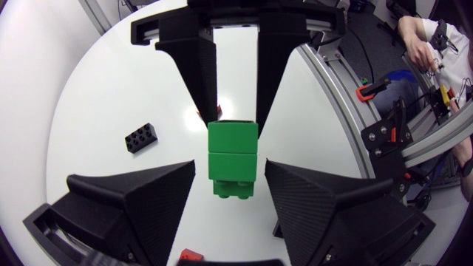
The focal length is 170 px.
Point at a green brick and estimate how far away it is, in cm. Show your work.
Position in the image: (232, 134)
Edge pixels: (208, 137), (257, 137)
Span in pixels = 257 − 208 = 49 px
Real span ≈ 2.9 cm
Depth = focal length × real span ÷ span in pixels = 170 × 2.9 ÷ 49 = 10.1 cm
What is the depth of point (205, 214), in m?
0.234
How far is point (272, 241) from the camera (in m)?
0.204
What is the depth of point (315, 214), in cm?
4.9
